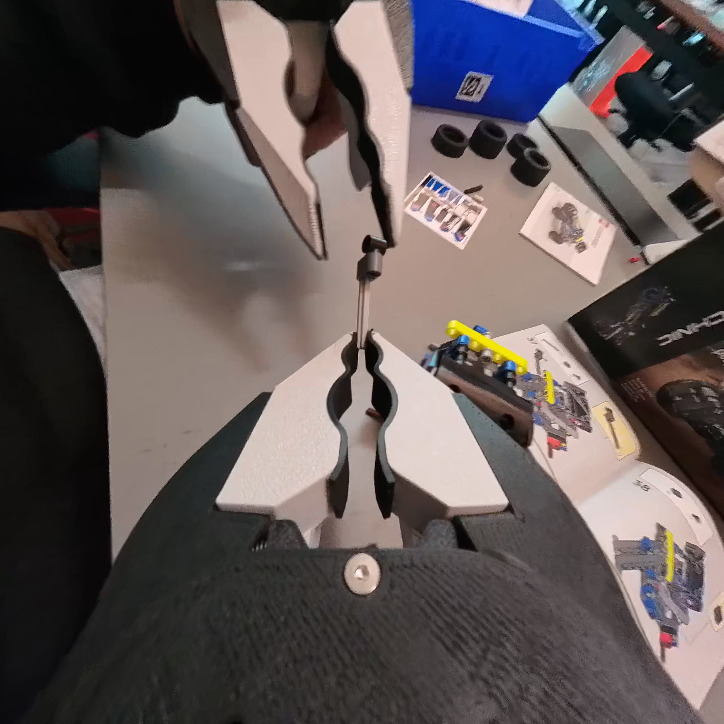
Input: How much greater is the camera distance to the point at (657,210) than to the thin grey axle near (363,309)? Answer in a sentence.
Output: From the camera, the point at (657,210) is more distant than the thin grey axle near (363,309) by 33.3 cm.
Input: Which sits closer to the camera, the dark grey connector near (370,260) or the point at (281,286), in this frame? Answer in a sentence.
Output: In this photo, of the dark grey connector near (370,260) and the point at (281,286), the one closer to the camera is the dark grey connector near (370,260).
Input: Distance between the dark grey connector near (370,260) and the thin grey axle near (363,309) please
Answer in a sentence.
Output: Measured point to point, the dark grey connector near (370,260) and the thin grey axle near (363,309) are 2.1 cm apart.
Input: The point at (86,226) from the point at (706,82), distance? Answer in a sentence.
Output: In the real scene, the point at (86,226) and the point at (706,82) are separated by 217.9 cm, point to point.
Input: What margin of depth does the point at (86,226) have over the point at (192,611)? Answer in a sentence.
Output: The point at (86,226) is farther from the camera than the point at (192,611) by 71.0 cm.
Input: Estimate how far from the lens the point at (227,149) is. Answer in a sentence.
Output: The camera depth at the point at (227,149) is 28.0 cm.
